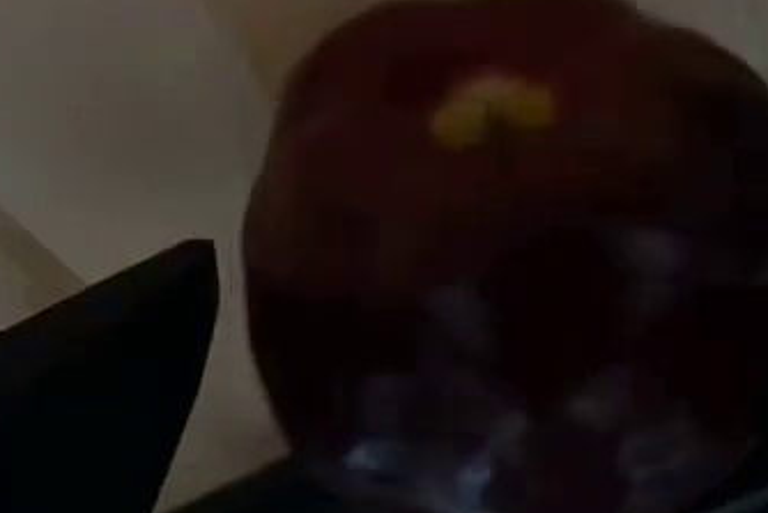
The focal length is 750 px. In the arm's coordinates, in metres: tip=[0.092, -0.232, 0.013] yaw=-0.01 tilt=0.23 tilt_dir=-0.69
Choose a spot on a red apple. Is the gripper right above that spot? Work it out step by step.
Red apple: pixel (520, 231)
Going straight down, the gripper lands at: (489, 283)
Offset right in the picture ≈ -0.003 m
Offset up in the picture ≈ 0.026 m
Picture right, in the arm's axes = (cos(yaw), sin(yaw)) = (cos(-0.01), sin(-0.01)) = (1.000, -0.010)
Picture up, in the arm's axes = (-sin(yaw), cos(yaw)) = (0.010, 1.000)
Move = offset right × picture right + offset up × picture up = -0.003 × (1.000, -0.010) + 0.026 × (0.010, 1.000) = (-0.003, 0.026) m
New position = tip + move = (0.092, -0.232) + (-0.003, 0.026) = (0.089, -0.206) m
Length of the move = √((-0.003)² + 0.026²) = 0.026 m
Lined up (within 0.02 m)? 0.026 ≥ 0.02, so no
